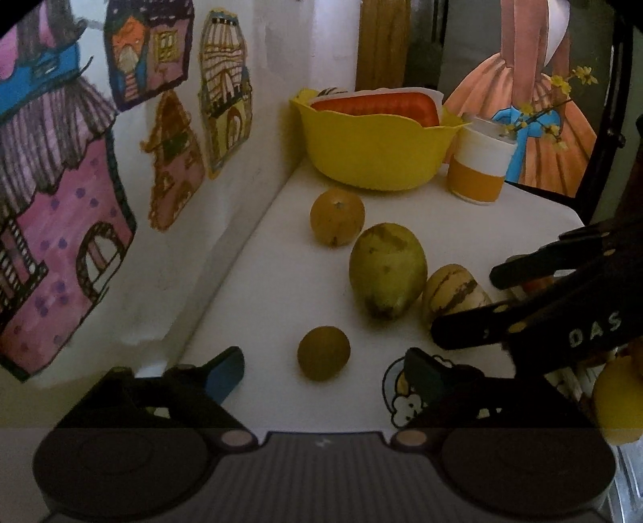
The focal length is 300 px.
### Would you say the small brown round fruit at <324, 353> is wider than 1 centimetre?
Yep

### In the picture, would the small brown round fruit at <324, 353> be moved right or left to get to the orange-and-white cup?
Right

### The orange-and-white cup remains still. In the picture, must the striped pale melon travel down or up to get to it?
Up

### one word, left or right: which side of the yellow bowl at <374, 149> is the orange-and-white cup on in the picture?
Right

